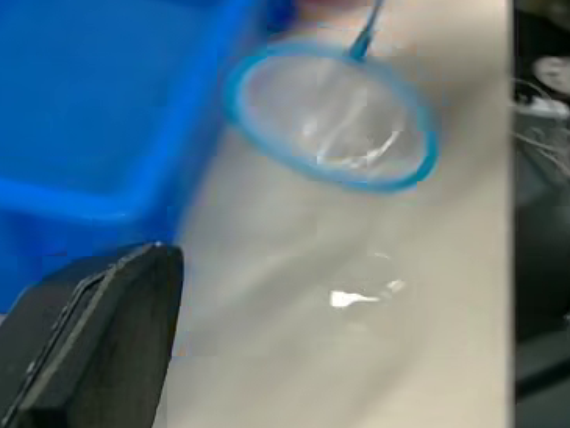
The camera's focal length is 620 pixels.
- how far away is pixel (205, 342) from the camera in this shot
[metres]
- 0.245 m
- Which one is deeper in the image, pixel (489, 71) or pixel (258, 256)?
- pixel (489, 71)
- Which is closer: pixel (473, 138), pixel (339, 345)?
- pixel (339, 345)
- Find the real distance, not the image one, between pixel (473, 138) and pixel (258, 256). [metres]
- 0.158 m
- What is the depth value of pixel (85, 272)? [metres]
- 0.079 m
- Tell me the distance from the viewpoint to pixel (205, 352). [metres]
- 0.242 m
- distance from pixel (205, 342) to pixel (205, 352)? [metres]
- 0.004 m
